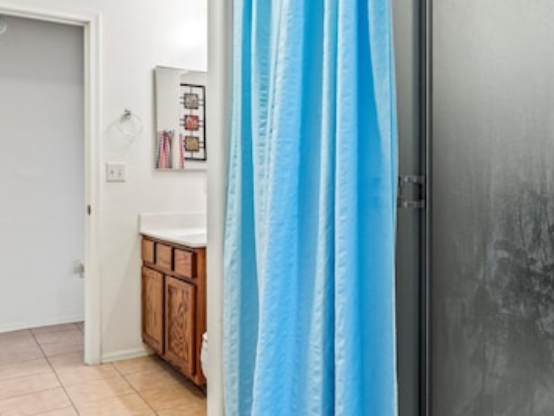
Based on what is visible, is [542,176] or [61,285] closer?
[542,176]

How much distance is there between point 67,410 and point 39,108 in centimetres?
234

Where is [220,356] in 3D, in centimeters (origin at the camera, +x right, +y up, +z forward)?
(-17, -44, 176)

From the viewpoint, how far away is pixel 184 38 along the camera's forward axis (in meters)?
3.73

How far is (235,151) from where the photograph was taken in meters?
1.60

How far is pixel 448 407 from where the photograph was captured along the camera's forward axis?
1.25 metres

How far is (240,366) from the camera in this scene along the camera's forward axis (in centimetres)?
162

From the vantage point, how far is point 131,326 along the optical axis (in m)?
3.62

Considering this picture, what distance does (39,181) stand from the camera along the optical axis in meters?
4.34

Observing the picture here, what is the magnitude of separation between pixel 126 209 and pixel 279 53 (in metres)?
2.45

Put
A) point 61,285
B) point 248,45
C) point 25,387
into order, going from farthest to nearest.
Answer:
point 61,285, point 25,387, point 248,45

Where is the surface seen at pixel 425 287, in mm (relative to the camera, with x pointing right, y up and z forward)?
(352, -187, 1305)

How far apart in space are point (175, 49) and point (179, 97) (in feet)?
1.04

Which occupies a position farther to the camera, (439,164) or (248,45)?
(248,45)

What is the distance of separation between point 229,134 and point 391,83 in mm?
669

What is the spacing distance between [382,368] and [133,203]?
267cm

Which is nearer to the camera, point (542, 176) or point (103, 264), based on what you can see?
point (542, 176)

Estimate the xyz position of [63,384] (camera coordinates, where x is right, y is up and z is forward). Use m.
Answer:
(-1.11, -0.92, 3.19)

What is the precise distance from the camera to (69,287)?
4.49 m

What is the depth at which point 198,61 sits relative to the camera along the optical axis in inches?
149

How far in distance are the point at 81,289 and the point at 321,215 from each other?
370cm

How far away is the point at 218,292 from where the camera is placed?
5.77ft

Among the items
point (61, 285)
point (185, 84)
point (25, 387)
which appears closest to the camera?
point (25, 387)
